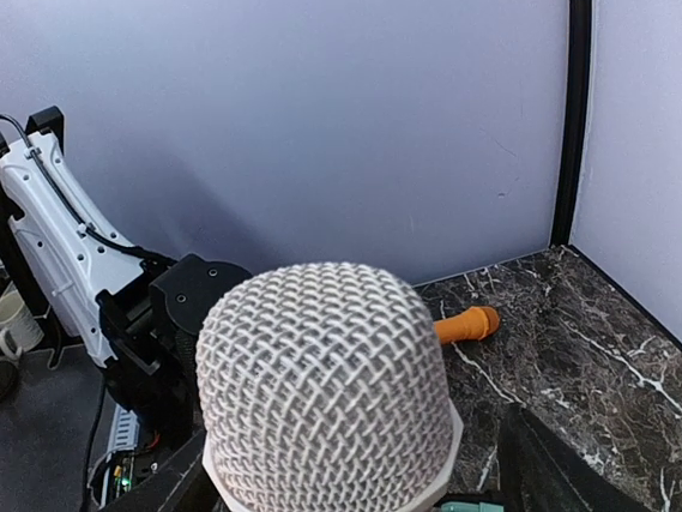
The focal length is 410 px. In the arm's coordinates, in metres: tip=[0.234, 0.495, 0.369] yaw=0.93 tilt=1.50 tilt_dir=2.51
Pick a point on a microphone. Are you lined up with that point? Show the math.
Microphone: pixel (331, 416)
Going straight down, the gripper lands at: (373, 433)
Gap right in the image ≈ -0.004 m
Gap up in the image ≈ -0.021 m (measured in the arm's xy plane; from this camera angle, the point appears above the landing spot)
Image right, in the arm's axes = (cos(yaw), sin(yaw)) = (cos(0.93), sin(0.93)) = (0.598, 0.802)
Image up, in the arm's axes = (-sin(yaw), cos(yaw)) = (-0.802, 0.598)
Move = gap right × image right + gap up × image up = -0.004 × (0.598, 0.802) + (-0.021) × (-0.802, 0.598) = (0.014, -0.016) m
Target = tip + move = (0.234, 0.495) + (0.014, -0.016) = (0.248, 0.479) m
Distance to move = √(0.014² + (-0.016)²) = 0.021 m
Lined up (within 0.02 m)? 0.021 ≥ 0.02, so no
